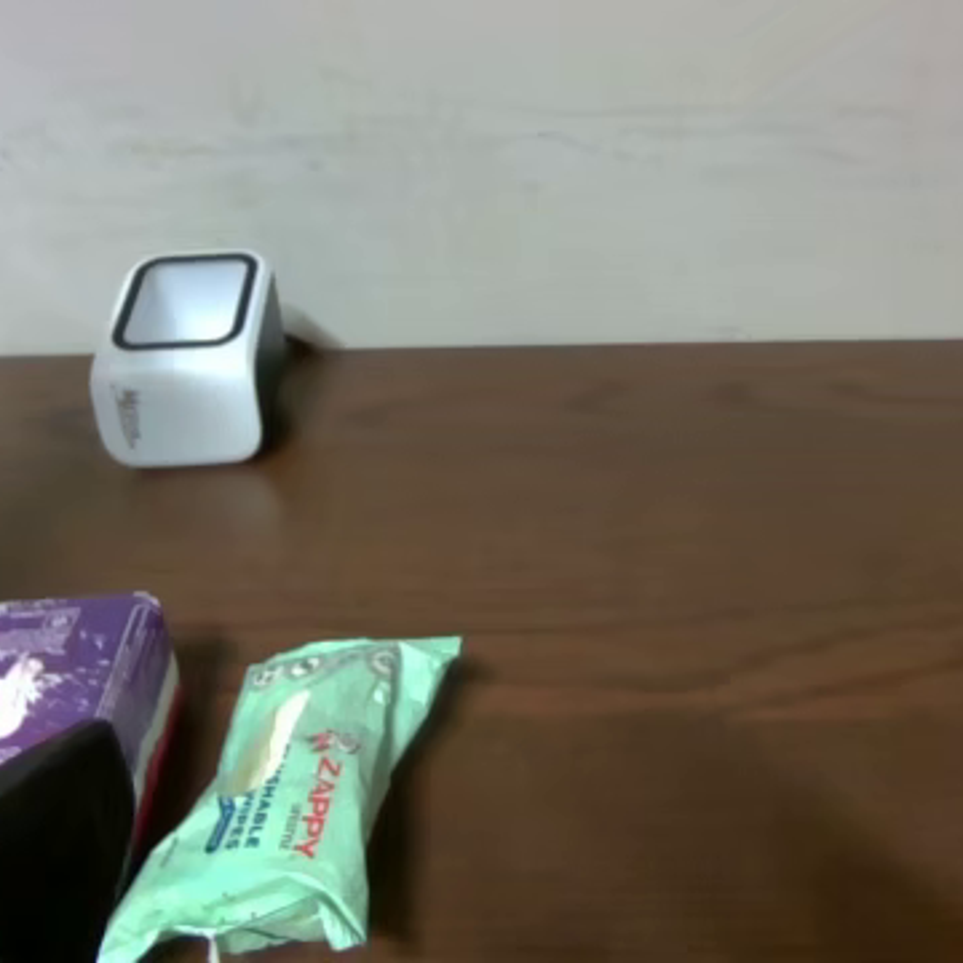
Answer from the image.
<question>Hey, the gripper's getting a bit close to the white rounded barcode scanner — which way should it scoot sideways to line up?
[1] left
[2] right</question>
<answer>1</answer>
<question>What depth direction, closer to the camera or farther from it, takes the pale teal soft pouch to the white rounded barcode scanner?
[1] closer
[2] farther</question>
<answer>2</answer>
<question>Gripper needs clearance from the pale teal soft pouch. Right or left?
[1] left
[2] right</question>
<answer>2</answer>
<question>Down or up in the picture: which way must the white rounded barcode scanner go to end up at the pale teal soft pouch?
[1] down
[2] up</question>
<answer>1</answer>
